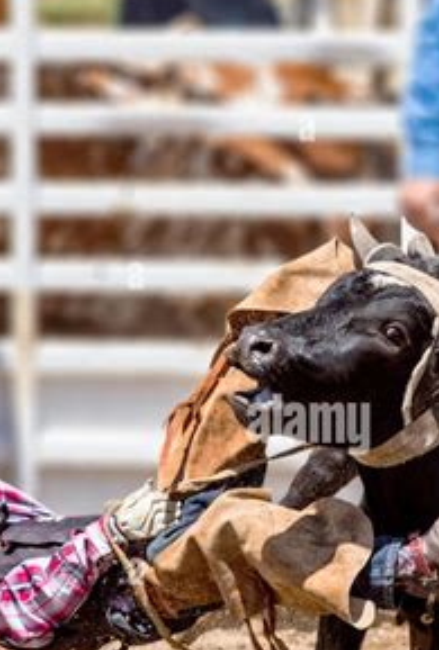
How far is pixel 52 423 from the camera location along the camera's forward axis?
20.3 m

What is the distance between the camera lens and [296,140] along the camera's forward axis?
21.6 m

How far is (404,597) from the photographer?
11.9 m

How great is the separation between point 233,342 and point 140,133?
8498mm

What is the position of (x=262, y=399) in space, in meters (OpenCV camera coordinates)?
(0.08, 0.13, 11.39)

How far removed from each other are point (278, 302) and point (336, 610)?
86cm

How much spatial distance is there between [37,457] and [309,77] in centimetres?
228

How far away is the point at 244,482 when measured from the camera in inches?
485

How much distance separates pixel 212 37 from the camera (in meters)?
20.3

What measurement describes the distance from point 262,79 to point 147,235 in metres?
0.67

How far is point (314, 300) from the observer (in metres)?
12.2

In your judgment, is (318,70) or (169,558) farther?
(318,70)

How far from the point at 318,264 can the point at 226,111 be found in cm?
801

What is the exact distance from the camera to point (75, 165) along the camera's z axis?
70.1 feet

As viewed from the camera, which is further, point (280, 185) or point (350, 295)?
point (280, 185)

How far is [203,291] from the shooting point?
2065cm

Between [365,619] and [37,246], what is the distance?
355 inches

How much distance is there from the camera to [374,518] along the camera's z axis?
12062 mm

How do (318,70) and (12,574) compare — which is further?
(318,70)

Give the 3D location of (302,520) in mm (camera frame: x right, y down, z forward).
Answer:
(154, 362, 11681)

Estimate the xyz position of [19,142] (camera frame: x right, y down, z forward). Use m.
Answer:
(-0.64, -0.58, 20.19)
